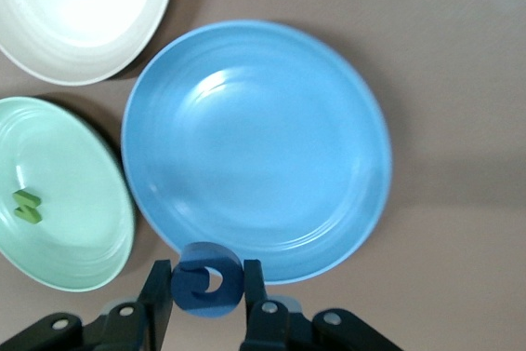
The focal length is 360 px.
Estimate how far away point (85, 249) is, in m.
0.37
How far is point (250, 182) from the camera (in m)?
0.28
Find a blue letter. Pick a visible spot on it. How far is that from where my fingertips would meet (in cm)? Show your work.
Where the fingertips would meet: pixel (207, 276), depth ≈ 16.4 cm
Blue letter: pixel (206, 278), depth ≈ 14.9 cm
Forward = object depth - fingertip depth = 14.9 - 16.4 = -1.5 cm
Right of the fingertips ≈ 0.1 cm
Down from the fingertips ≈ -0.5 cm
Total distance = √(forward² + right² + down²) = √((-1.5)² + 0.1² + (-0.5)²) = 1.6 cm
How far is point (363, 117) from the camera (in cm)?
23.4
